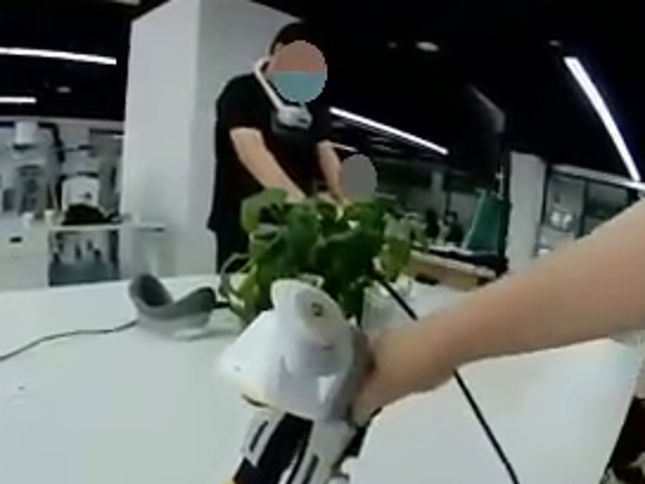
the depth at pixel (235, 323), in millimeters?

962

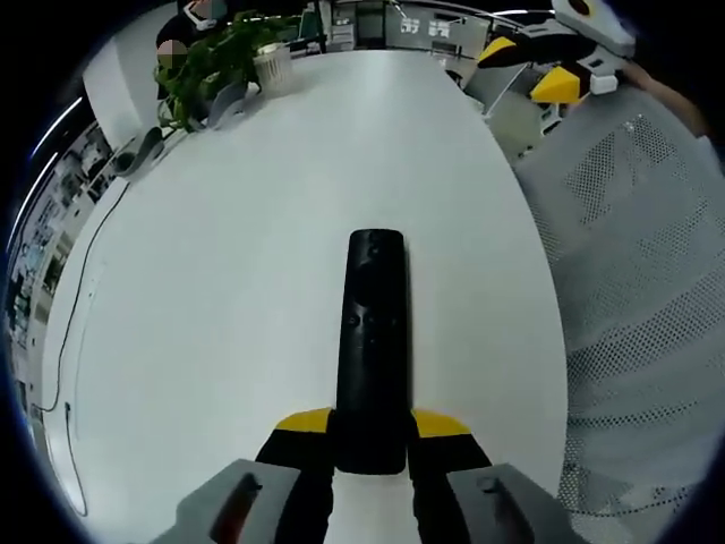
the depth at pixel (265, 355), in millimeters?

138

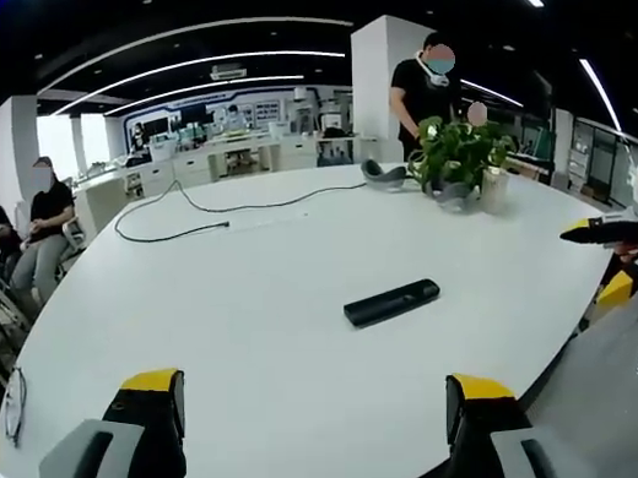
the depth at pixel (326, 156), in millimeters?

3547

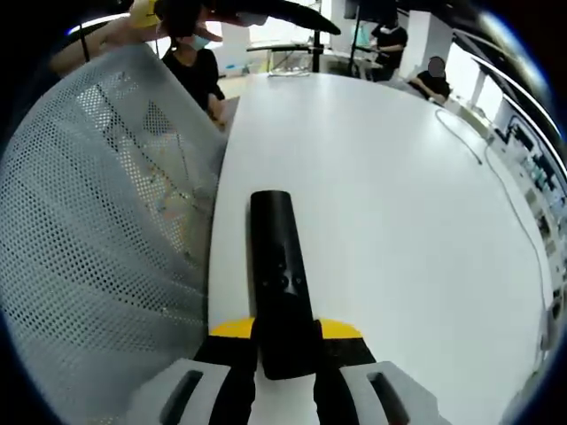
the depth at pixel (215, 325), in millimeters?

122

